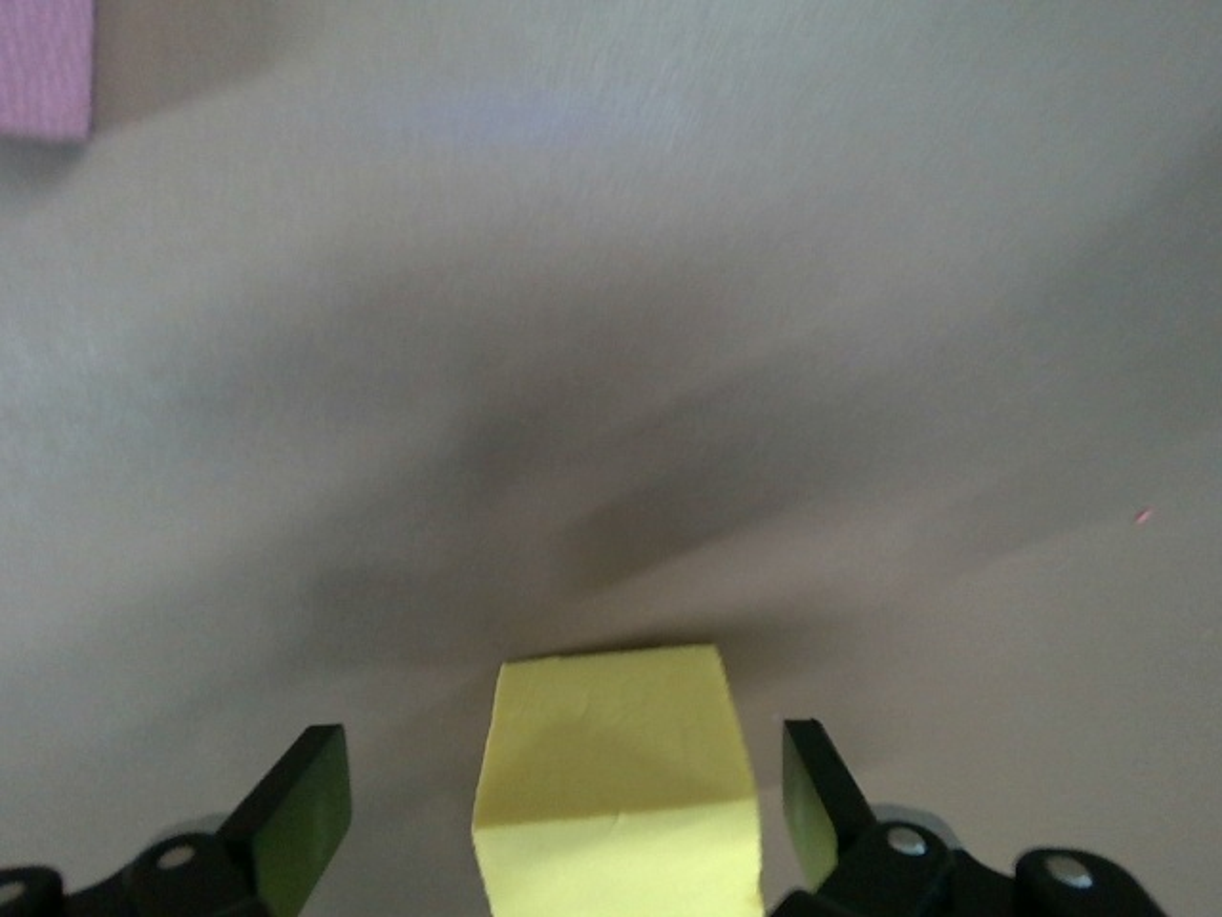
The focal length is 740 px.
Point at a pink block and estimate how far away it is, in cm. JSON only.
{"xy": [44, 33], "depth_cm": 15.2}
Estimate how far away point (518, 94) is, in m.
0.157
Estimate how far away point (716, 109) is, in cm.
15.9
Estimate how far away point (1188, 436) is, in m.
0.188
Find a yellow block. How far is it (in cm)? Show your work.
Position in the image: (617, 810)
Endpoints: (480, 781), (753, 781)
Apparent size = 753 − 480 = 273 px
Physical size ≈ 6.2 cm
Depth = focal length × physical size / apparent size = 740 × 6.2 / 273 = 16.8 cm
